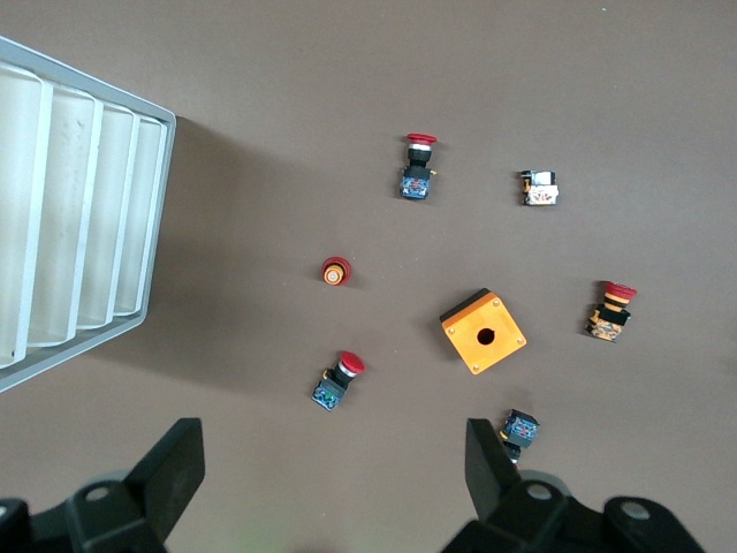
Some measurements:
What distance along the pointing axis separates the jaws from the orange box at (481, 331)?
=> 0.388 m
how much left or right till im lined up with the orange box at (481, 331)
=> Right: 0.146 m
